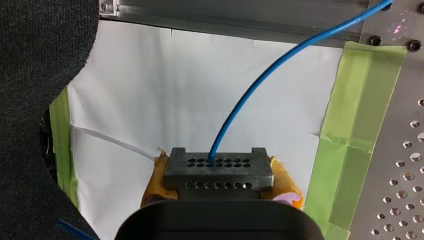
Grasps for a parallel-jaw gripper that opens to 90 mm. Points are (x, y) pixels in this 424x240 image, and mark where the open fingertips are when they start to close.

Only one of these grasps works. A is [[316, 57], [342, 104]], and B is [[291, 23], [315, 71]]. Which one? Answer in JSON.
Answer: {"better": "B", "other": "misses"}

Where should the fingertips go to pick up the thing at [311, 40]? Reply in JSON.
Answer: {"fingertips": [[297, 30], [316, 58]]}

